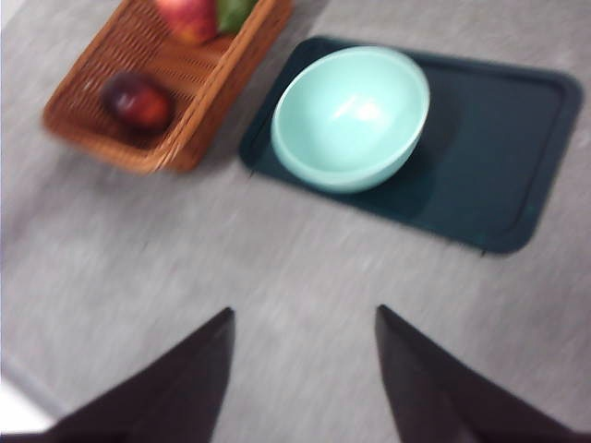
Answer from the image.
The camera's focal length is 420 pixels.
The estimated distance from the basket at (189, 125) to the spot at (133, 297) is 16.6 centimetres.
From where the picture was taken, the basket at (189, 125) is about 36.6 centimetres away.
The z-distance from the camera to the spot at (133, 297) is 38.5 centimetres.
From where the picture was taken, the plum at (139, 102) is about 40.6 centimetres away.
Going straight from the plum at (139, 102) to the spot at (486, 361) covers 37.2 centimetres.
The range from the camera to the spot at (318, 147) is 36.8 centimetres.
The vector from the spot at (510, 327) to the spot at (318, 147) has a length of 20.5 centimetres.
